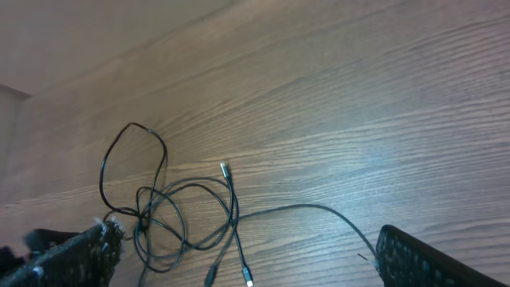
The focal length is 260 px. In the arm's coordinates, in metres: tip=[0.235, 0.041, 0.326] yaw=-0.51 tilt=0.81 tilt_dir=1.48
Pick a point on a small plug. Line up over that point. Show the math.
Small plug: at (247, 274)
Spot straight below the gripper: (339, 225)
Error right in the image ~ -0.152 m
Error up in the image ~ -0.080 m
Image right, in the arm's axes = (cos(yaw), sin(yaw)) = (cos(-0.51), sin(-0.51)) = (0.873, -0.488)
Image up, in the arm's axes = (-sin(yaw), cos(yaw)) = (0.488, 0.873)
Move = error right * image right + error up * image up = -0.152 * (0.873, -0.488) + (-0.080) * (0.488, 0.873) = (-0.172, 0.004) m
Target = tip + move = (0.235, 0.041) + (-0.172, 0.004) = (0.063, 0.045) m
Length of the move = sqrt((-0.172)**2 + 0.004**2) = 0.172 m
Lined up before moving (within 0.02 m)? 0.172 >= 0.02, so no
